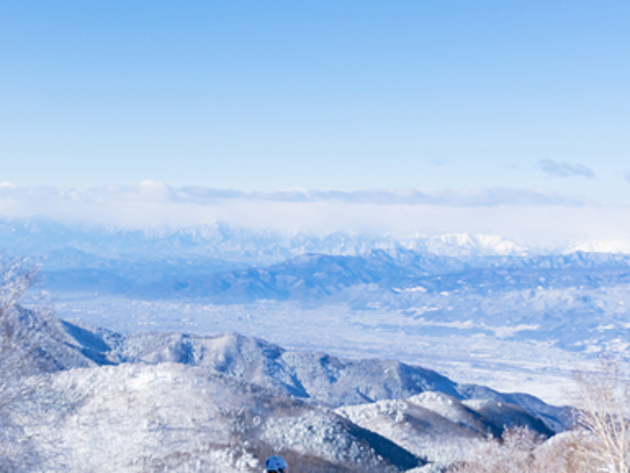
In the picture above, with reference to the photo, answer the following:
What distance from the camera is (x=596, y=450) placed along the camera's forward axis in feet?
129

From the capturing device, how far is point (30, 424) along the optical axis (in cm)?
2576

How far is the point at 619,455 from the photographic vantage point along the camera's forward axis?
105ft

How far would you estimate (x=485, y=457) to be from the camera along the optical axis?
6336 cm

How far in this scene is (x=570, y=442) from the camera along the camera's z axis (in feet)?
202

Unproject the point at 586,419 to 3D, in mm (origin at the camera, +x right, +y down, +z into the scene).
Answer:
(11229, 7972, 34414)

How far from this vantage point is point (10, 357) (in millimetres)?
20425

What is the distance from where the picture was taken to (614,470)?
107ft

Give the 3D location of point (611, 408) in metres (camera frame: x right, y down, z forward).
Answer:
(11.83, 7.23, 33.49)

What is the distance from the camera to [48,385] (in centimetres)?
2487

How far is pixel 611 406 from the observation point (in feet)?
110
